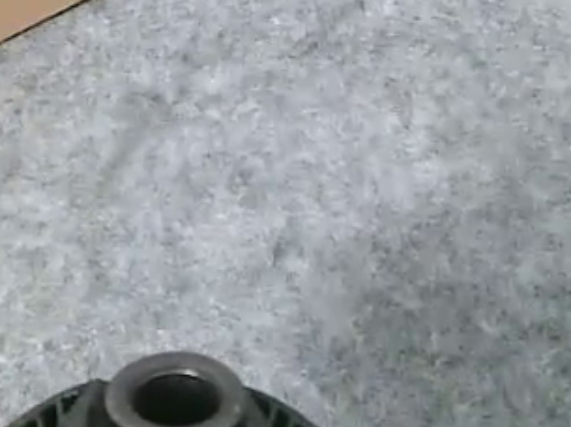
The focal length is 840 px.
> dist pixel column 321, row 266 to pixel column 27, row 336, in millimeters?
85mm or so.
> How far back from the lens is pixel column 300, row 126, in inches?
About 9.9in from the camera.
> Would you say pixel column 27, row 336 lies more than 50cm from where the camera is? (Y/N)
N
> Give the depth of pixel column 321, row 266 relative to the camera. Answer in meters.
About 0.233m.
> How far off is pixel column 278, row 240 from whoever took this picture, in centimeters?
It's roughly 23.7cm from the lens.
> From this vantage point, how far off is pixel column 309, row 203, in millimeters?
241mm or so.
